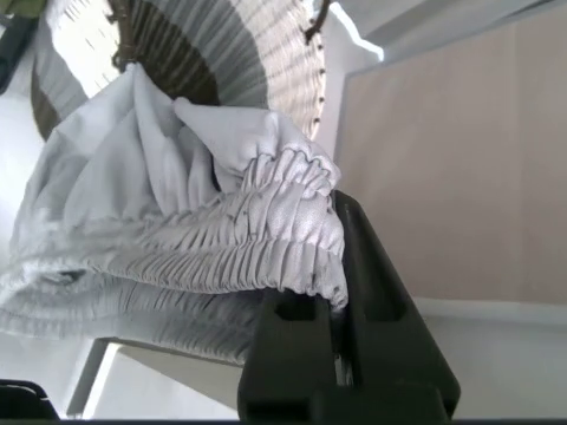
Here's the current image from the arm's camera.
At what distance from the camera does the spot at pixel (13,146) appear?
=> 711 mm.
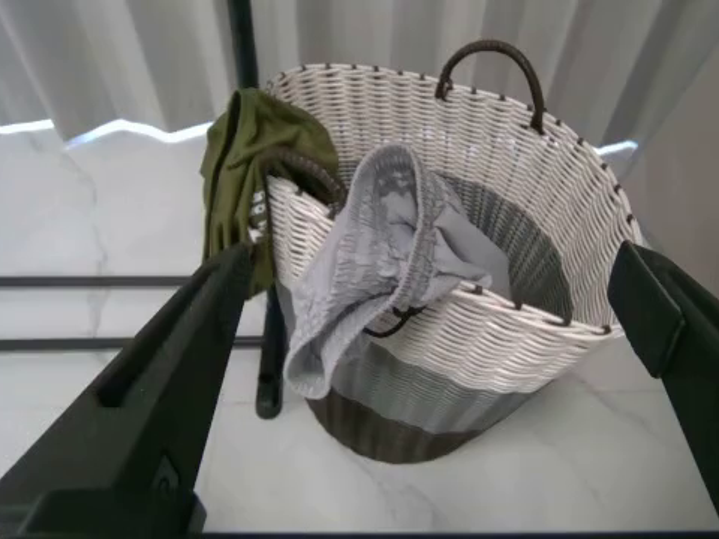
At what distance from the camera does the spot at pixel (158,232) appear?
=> 1055 mm.
